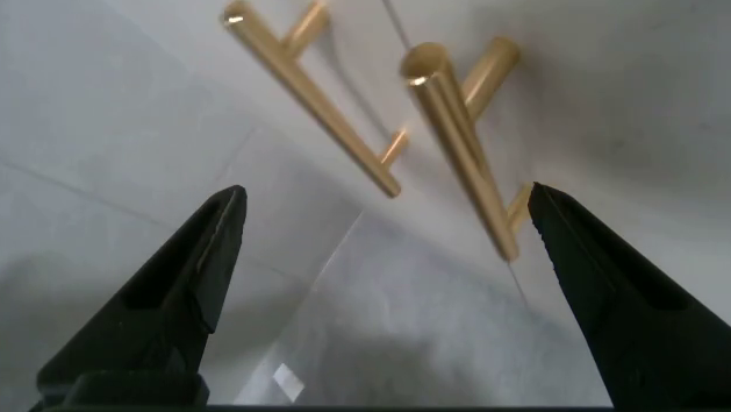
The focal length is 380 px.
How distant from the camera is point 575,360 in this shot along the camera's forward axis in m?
0.621

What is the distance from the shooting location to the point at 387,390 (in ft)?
2.486

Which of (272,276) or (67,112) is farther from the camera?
(272,276)

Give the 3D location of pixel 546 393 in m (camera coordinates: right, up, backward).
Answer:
(0.300, -0.312, -0.626)

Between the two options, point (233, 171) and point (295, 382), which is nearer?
point (233, 171)

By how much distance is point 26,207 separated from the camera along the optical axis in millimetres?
475

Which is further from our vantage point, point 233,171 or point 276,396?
point 276,396

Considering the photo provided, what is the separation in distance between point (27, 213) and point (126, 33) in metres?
0.264

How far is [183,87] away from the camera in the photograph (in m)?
0.534

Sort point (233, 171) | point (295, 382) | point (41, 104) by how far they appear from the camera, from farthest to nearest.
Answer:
1. point (295, 382)
2. point (233, 171)
3. point (41, 104)

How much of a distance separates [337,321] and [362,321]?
0.066 meters

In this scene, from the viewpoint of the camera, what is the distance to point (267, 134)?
0.658 metres

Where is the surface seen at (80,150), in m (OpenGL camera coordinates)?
(-0.373, 0.072, -0.486)

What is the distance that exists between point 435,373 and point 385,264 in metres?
0.241

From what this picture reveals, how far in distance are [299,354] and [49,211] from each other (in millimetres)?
594

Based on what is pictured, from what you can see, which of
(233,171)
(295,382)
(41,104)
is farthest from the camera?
(295,382)

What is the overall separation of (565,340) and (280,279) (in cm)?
57.1

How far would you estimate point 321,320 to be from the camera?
2.906 ft

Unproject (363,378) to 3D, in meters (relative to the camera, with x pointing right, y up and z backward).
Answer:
(-0.005, -0.363, -0.794)

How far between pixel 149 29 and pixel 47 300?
1.339ft

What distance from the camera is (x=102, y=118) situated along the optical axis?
1.596 feet

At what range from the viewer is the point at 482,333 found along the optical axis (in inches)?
27.57

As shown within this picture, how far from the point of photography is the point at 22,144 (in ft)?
1.460
